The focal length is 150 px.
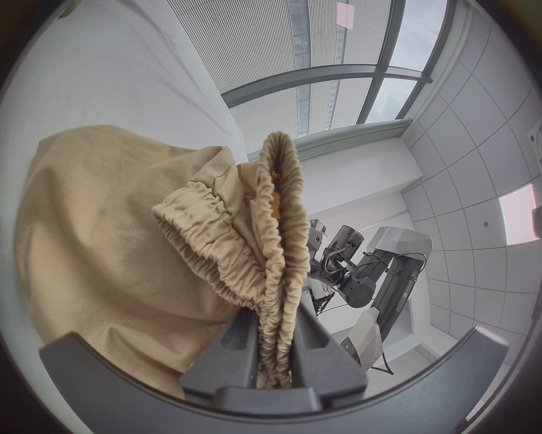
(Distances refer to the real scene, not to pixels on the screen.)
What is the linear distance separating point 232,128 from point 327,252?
98.2 centimetres

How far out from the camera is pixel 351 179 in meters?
1.829

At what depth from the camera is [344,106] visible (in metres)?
1.308

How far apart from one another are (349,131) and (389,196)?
5.550 feet

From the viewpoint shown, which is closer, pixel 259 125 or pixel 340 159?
pixel 259 125

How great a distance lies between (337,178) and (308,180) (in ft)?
1.355

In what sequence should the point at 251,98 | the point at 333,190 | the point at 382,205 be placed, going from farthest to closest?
the point at 382,205 → the point at 333,190 → the point at 251,98

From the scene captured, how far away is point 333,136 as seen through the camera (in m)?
1.566

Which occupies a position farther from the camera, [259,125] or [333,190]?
[333,190]

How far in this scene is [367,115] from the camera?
151.7 centimetres

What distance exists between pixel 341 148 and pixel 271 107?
1.189 meters

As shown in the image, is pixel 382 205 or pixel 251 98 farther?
pixel 382 205

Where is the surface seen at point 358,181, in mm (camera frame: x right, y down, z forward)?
(1220, -499, 1818)

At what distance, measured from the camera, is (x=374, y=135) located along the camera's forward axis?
5.444 feet

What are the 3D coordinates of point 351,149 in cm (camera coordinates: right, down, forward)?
(118.6, -100.5, 186.5)

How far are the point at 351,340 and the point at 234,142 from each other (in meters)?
1.051

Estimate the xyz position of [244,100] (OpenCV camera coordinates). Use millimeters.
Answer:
(-215, -968, 1004)

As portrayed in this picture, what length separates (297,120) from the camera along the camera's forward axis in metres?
1.406

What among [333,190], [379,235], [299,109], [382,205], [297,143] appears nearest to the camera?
[379,235]

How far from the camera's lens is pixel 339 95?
115.9 centimetres

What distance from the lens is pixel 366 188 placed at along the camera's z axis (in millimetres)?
1805

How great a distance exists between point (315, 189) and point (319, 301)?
5.656 ft

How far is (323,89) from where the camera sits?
1.066 meters
